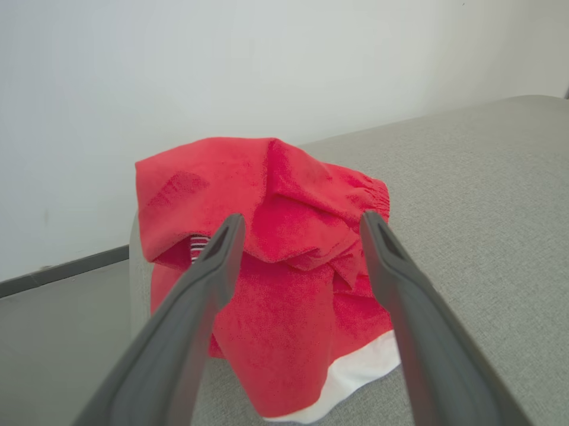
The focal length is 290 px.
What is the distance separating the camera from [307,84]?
30.54 inches

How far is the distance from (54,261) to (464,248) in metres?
0.939

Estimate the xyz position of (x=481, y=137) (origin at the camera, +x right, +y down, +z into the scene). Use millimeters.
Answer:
(346, -133, 521)

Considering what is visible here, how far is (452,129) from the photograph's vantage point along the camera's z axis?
55.2 centimetres

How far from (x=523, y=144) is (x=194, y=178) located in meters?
0.565

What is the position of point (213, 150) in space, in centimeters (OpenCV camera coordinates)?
(-4.5, -3.9, 19.1)

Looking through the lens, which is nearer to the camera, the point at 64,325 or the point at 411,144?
the point at 411,144

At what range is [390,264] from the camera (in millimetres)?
86

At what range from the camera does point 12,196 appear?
65.6 cm

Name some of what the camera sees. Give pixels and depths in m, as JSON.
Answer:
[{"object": "seat", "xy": [530, 206], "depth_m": 0.361}, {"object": "clothing", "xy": [287, 194], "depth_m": 0.176}]

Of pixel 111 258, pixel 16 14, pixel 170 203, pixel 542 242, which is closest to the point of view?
pixel 170 203

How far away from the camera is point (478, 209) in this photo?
1.178 ft

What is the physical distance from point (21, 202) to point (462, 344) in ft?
2.912

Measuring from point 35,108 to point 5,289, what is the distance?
20.18 inches

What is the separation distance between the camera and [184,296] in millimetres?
77

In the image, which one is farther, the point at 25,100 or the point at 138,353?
the point at 25,100

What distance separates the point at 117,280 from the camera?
815mm

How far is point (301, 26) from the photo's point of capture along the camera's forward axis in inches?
27.27
